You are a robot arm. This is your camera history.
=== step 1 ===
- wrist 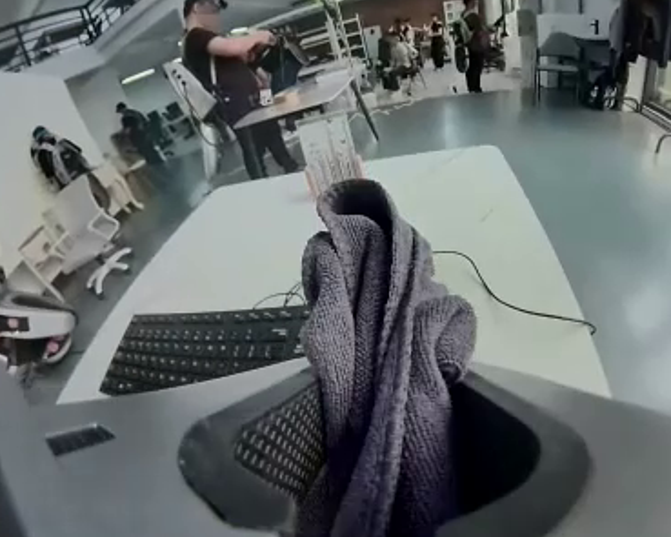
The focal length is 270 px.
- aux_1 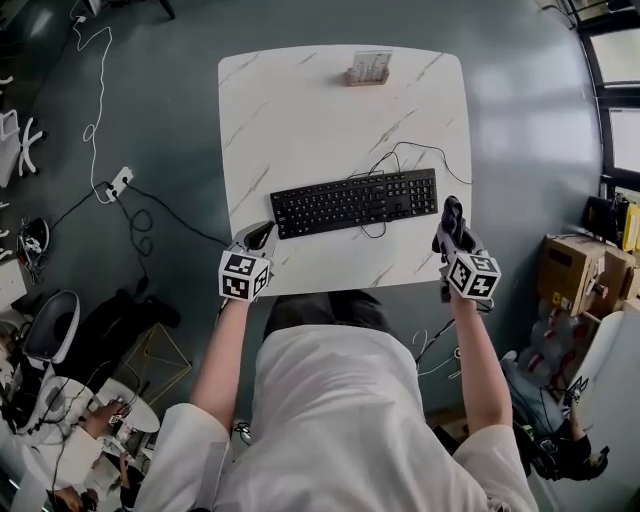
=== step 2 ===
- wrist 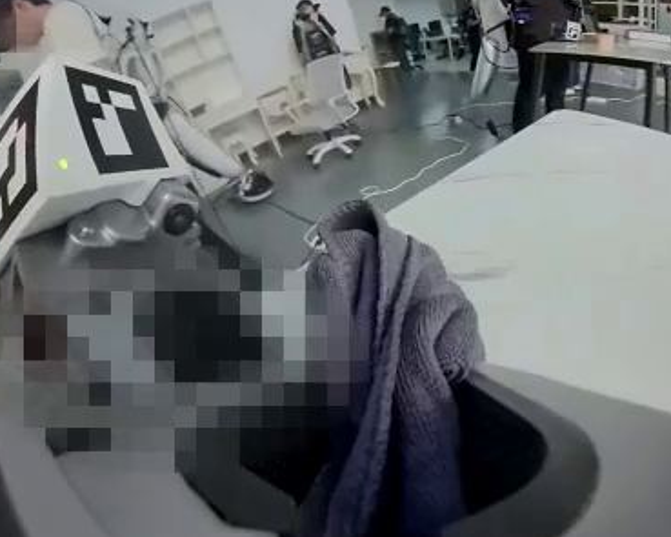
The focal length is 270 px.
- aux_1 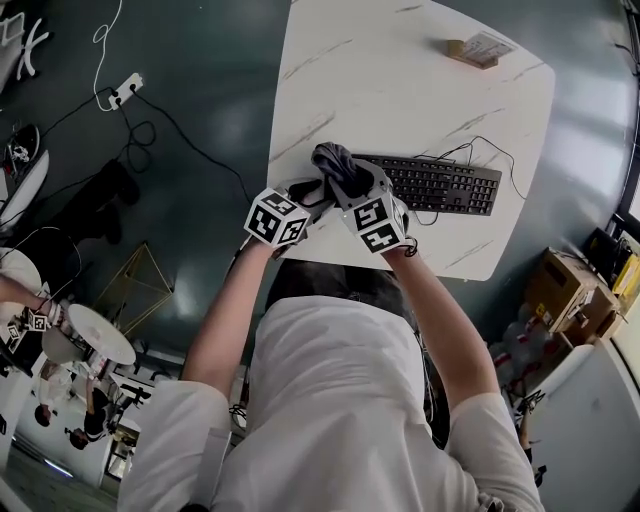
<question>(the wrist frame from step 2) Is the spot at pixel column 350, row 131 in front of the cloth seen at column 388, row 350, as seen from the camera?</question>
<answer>No</answer>
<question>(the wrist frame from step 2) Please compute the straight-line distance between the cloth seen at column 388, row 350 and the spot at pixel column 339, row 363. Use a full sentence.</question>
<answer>In the real scene, the cloth seen at column 388, row 350 and the spot at pixel column 339, row 363 are separated by 0.6 inches, point to point.</answer>
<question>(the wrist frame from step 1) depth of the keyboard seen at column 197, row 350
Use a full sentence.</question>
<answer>The estimated depth of the keyboard seen at column 197, row 350 from the camera is 12.1 inches.</answer>
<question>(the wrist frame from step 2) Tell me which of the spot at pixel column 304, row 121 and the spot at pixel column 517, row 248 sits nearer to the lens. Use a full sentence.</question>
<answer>In the comparison between the spot at pixel column 304, row 121 and the spot at pixel column 517, row 248, the closer to the camera is the spot at pixel column 517, row 248.</answer>
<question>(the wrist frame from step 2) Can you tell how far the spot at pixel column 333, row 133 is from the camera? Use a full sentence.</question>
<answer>Seen from the camera, the spot at pixel column 333, row 133 lies at a depth of 88.0 inches.</answer>
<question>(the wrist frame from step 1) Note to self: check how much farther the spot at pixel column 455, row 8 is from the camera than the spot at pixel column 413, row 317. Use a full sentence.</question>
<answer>Seen from the camera, the spot at pixel column 455, row 8 lies further off than the spot at pixel column 413, row 317 by about 129.6 inches.</answer>
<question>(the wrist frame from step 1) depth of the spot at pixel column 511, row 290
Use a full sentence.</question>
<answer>The depth at the spot at pixel column 511, row 290 is 9.7 inches.</answer>
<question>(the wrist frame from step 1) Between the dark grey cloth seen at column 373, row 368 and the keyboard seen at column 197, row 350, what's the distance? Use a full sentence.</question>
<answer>Taking depth into account, the dark grey cloth seen at column 373, row 368 and the keyboard seen at column 197, row 350 are 11.3 inches apart.</answer>
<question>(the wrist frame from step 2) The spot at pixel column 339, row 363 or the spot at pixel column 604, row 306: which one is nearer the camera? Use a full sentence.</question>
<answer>Looking at the spot at pixel column 339, row 363 and the spot at pixel column 604, row 306, what sits nearer the lens is the spot at pixel column 339, row 363.</answer>
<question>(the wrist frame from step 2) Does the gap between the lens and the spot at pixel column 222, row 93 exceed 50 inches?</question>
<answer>Yes</answer>
